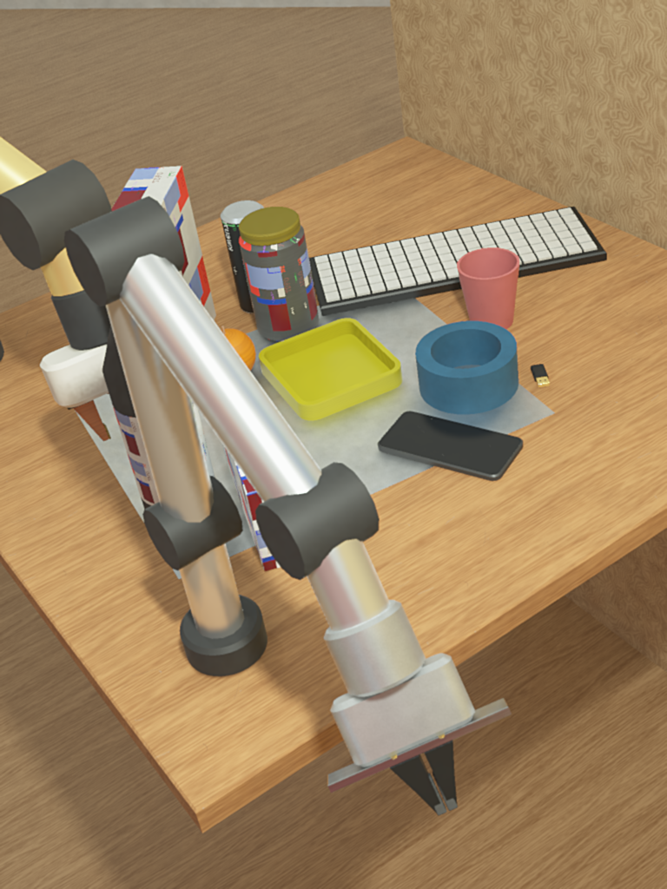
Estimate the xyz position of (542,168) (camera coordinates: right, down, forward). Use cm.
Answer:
(28.1, -37.1, 165.1)

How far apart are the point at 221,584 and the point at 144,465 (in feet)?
0.63

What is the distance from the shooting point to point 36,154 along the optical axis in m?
3.97

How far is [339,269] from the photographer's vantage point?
1.55 metres

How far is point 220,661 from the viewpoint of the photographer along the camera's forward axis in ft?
3.43

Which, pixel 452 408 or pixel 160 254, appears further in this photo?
pixel 452 408

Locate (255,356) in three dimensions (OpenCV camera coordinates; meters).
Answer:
(-0.089, -0.101, 1.413)

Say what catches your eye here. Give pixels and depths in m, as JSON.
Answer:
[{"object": "USB stick", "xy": [540, 375], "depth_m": 1.333}]

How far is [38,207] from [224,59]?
11.521 ft

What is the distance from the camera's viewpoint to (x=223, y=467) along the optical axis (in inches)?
50.93

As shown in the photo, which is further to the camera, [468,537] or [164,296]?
[468,537]

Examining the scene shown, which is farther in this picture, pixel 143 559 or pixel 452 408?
pixel 452 408

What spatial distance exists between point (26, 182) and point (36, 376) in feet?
1.32

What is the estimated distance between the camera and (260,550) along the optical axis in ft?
3.75

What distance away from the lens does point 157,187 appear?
1.38m

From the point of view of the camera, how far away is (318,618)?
1.10m

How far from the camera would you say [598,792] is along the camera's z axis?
1.80m

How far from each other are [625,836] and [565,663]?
1.085 feet
